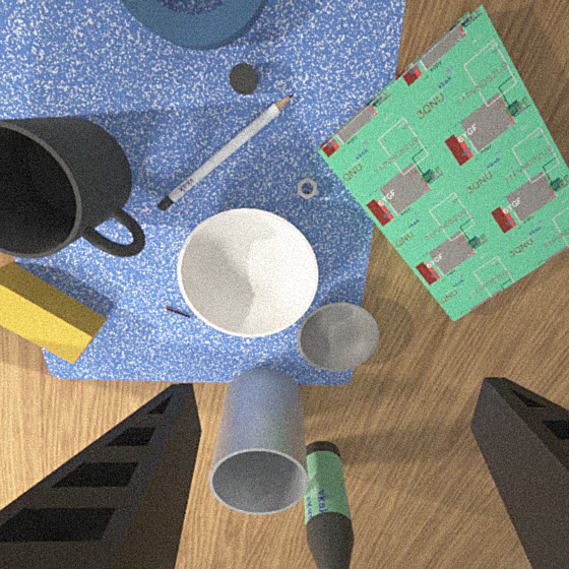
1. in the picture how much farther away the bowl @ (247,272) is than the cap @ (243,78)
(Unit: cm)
8.0 cm behind.
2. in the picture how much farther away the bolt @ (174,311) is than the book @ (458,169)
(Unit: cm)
7.4 cm behind.
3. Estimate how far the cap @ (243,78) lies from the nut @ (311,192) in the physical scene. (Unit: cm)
About 10.0 cm apart.
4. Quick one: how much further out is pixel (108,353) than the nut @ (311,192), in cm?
Something like 8.0 cm.
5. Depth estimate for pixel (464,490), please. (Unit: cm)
49.6 cm or so.
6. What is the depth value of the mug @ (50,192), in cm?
I'd estimate 31.7 cm.
